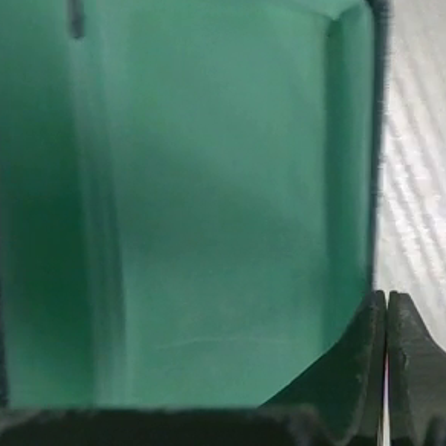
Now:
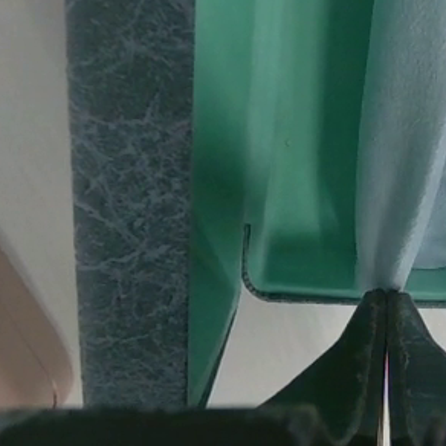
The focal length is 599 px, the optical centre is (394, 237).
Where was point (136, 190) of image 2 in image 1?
moved
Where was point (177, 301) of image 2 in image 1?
moved
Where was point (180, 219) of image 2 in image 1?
moved
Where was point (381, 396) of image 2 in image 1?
on the gripper
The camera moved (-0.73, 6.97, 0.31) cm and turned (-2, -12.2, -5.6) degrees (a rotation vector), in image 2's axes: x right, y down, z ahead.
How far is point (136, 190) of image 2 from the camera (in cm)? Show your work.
Same point in image 1: it moved, so can't triangulate
Depth: about 8.2 cm
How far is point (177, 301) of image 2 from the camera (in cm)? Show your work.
Same point in image 1: it moved, so can't triangulate
Depth: about 8.7 cm
